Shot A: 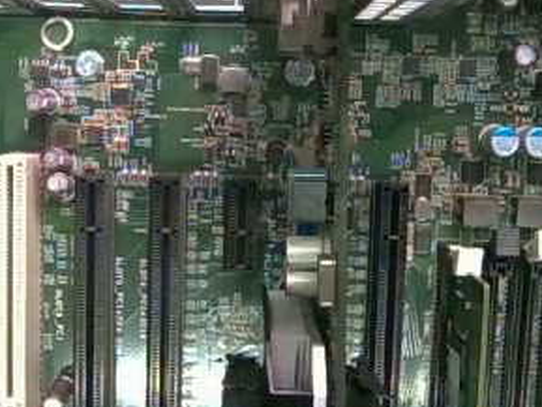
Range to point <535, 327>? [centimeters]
21.2 centimetres
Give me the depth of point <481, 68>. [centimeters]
20.4 centimetres
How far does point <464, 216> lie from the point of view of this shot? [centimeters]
20.7 centimetres
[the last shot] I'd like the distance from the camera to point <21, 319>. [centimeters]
20.1 centimetres
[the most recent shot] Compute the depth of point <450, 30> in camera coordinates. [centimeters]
20.3 centimetres
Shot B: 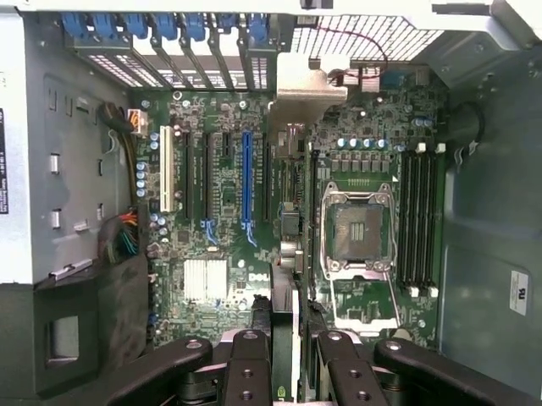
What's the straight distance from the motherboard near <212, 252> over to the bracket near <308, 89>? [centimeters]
26.5 centimetres
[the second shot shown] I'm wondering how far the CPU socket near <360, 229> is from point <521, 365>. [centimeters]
16.8 centimetres
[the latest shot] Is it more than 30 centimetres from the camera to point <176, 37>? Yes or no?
No
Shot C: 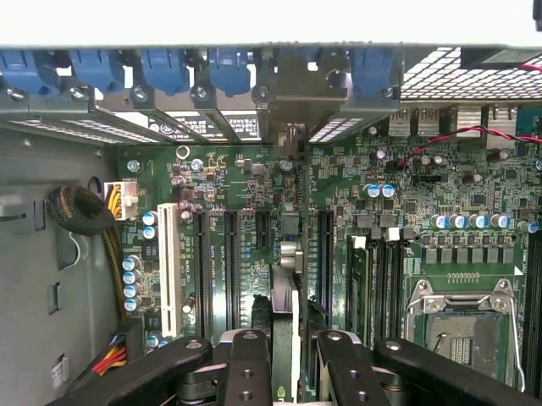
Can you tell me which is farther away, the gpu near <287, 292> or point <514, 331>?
Point <514, 331>
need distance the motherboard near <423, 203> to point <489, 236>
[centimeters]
5.1 centimetres
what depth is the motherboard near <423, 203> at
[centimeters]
22.1 centimetres
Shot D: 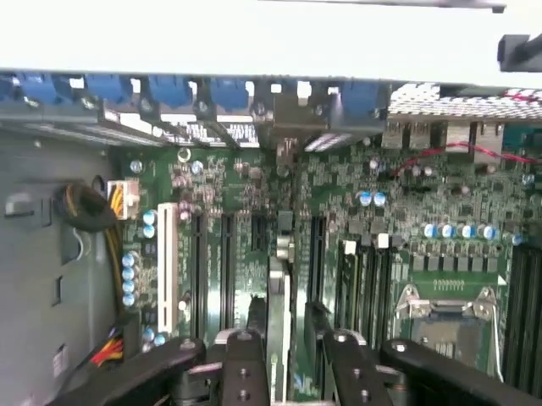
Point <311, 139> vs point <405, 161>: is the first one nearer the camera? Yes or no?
Yes
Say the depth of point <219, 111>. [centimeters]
11.9 centimetres
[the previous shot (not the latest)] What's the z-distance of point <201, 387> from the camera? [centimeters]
9.2 centimetres
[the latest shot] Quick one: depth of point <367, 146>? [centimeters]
22.6 centimetres
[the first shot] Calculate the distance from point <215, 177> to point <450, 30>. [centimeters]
7.7 centimetres
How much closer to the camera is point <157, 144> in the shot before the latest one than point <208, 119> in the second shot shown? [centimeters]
13.0 centimetres
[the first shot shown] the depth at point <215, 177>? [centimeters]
20.7 centimetres
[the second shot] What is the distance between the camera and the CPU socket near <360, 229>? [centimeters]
34.9 centimetres
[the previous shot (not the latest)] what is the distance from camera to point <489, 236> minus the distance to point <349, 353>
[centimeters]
12.7 centimetres
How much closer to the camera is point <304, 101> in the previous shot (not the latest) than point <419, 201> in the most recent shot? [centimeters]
11.9 centimetres
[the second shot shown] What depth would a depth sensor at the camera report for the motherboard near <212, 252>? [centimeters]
35.0 centimetres
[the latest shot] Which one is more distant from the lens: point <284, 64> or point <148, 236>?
Point <148, 236>
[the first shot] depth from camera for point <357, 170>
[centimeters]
20.8 centimetres
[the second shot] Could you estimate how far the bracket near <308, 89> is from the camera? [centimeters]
11.0 centimetres
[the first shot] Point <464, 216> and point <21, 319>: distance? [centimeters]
12.5 centimetres
